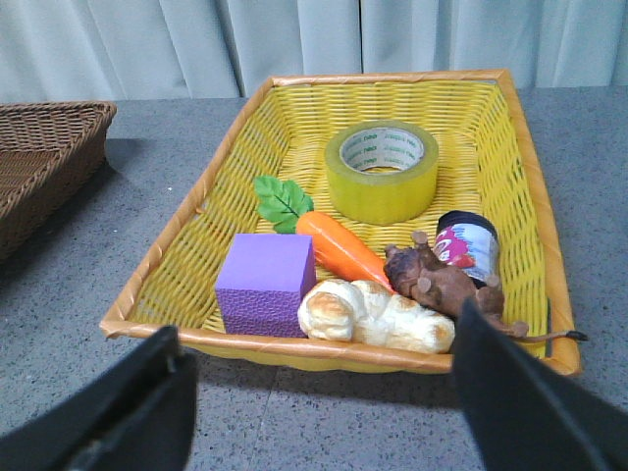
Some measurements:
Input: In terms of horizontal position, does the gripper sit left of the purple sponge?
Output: no
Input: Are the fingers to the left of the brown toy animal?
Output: yes
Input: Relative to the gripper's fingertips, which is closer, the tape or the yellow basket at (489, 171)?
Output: tape
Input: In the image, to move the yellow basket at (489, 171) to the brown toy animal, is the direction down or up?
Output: down
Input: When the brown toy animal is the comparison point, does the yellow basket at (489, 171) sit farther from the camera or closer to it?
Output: farther
